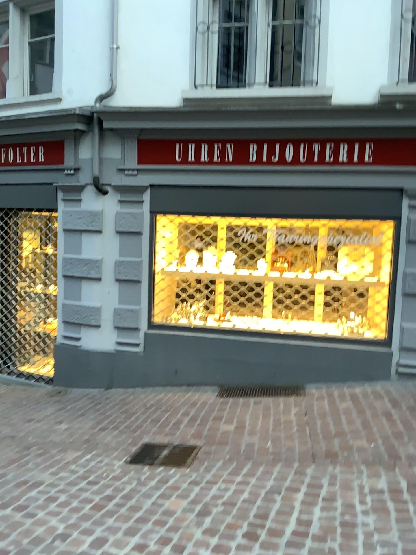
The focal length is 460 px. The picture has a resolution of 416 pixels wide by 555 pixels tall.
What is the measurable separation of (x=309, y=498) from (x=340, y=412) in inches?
53.8

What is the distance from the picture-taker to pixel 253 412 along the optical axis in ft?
13.5

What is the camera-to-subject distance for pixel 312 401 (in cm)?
420

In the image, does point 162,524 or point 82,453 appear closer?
point 162,524

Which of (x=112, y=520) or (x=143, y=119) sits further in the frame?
(x=143, y=119)

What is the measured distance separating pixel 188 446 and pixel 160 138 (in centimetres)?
313

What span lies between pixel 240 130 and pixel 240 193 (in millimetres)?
642

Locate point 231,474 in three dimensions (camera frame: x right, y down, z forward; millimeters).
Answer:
(164, 1347, 3059)

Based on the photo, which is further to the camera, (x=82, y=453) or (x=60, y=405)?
(x=60, y=405)

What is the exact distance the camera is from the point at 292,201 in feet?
15.9

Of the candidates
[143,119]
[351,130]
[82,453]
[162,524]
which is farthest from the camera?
[143,119]

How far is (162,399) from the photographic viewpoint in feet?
15.5

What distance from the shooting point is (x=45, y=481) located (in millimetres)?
3088

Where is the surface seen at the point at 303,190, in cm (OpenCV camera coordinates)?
(100, -84, 480)

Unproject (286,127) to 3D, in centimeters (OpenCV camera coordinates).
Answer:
(78, -142, 458)

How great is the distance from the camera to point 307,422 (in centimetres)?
379

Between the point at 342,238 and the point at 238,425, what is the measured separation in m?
2.19

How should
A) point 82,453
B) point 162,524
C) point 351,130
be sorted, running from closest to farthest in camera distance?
point 162,524 → point 82,453 → point 351,130

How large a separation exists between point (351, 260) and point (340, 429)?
1821 millimetres

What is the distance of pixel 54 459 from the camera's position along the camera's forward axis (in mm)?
3430

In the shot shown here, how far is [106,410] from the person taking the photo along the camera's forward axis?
14.5 ft

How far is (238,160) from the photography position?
4852 millimetres

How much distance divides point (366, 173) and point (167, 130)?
2.09 m
